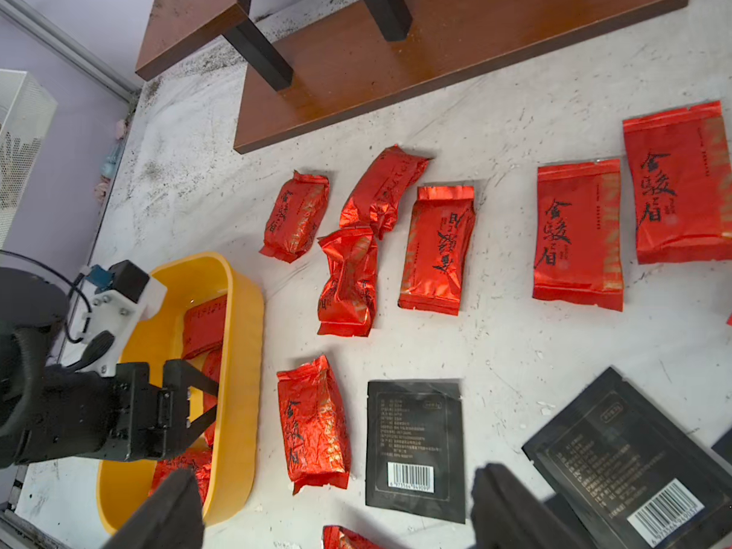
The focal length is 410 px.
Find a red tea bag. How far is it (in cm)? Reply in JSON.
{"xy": [443, 213], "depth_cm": 35.0}
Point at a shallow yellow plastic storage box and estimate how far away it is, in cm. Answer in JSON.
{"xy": [197, 278], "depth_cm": 46.8}
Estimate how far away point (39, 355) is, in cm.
22.8
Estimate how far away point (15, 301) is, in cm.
23.0
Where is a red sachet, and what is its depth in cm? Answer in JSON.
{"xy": [676, 142], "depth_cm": 27.8}
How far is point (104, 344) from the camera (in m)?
0.337
